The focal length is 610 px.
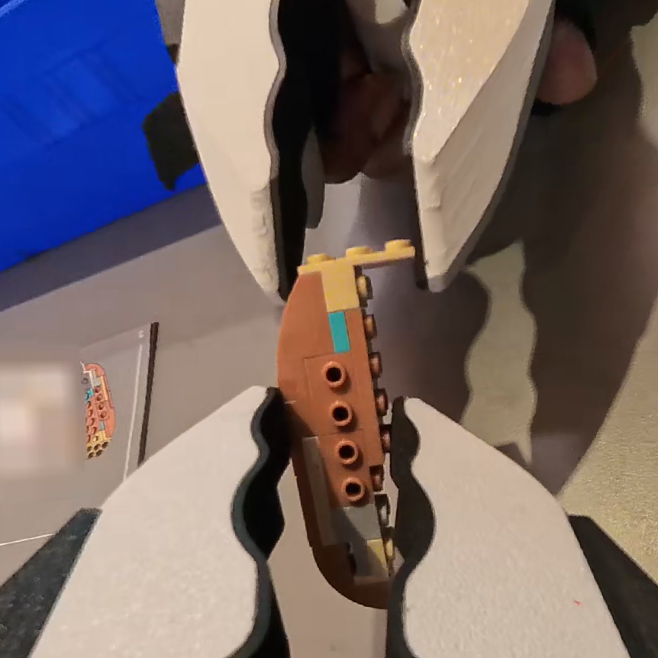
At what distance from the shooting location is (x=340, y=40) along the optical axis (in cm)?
18.3

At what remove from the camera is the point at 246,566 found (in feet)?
0.255

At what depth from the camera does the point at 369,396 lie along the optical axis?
0.124 m

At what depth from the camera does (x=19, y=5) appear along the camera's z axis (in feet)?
0.784

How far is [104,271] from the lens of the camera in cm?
32.4

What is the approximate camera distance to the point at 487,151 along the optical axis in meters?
0.119

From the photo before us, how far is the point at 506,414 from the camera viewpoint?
18.7cm

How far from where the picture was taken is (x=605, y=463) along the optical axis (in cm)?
16.5

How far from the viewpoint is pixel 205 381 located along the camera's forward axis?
25.3 cm
